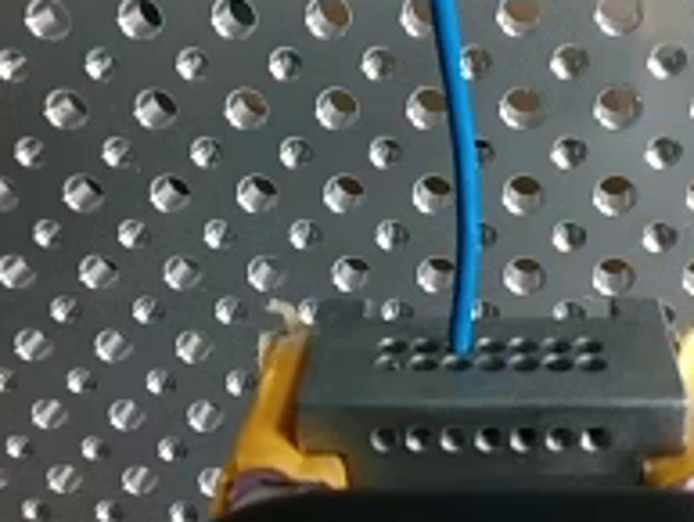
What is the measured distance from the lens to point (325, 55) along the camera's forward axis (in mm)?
230

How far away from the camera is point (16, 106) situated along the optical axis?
24.9 centimetres

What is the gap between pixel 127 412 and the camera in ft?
0.94

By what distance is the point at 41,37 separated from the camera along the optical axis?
9.48 inches

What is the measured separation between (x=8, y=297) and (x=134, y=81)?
6.7cm

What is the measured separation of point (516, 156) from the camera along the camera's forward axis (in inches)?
9.15

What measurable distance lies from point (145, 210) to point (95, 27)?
0.04 metres

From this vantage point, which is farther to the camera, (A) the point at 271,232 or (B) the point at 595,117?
(A) the point at 271,232

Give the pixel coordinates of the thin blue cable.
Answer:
[454, 37]

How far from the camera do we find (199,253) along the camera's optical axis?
10.15 inches

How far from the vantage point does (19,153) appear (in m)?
0.26

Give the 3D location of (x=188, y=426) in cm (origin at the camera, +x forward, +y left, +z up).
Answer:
(28.1, 3.9, -4.2)

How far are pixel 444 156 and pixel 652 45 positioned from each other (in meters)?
0.05

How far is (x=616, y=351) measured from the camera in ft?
0.41

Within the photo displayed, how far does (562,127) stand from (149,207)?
0.10m

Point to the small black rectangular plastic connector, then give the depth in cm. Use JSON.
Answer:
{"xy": [490, 394], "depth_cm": 11.9}

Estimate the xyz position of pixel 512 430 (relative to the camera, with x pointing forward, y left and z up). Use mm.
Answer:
(118, -18, -19)

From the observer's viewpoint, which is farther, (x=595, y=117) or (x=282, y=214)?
(x=282, y=214)
